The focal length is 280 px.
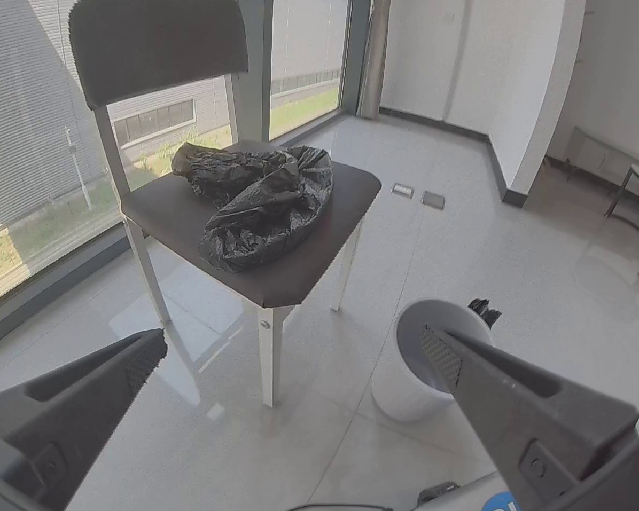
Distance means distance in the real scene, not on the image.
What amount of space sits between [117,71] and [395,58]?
8.519ft

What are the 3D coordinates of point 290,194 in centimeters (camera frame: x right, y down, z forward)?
(-4.0, -8.5, 38.4)

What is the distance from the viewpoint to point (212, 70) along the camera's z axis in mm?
442

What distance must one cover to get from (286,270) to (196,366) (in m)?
0.49

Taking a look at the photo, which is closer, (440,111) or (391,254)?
(391,254)

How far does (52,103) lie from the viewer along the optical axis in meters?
0.47

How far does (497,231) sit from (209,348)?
1327mm

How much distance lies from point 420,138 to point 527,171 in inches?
38.06

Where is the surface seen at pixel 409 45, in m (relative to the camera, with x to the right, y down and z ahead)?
(0.876, -1.818, 2.002)

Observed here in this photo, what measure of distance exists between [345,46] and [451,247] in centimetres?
196.9

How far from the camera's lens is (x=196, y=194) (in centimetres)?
41.5

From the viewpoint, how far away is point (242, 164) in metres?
0.40

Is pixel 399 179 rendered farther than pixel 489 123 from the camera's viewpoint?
No

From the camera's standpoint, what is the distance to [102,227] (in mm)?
818

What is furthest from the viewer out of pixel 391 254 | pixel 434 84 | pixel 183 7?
pixel 434 84

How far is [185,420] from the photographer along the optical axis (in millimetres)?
562

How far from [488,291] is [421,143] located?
1440mm

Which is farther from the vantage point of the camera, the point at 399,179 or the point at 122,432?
the point at 399,179

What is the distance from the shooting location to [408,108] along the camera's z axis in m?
2.38

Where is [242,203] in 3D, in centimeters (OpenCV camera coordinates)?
(-9.9, -6.6, 34.7)

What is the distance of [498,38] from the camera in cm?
166.9

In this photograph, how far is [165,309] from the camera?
0.69 metres

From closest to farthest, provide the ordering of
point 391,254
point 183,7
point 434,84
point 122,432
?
point 183,7 < point 122,432 < point 391,254 < point 434,84
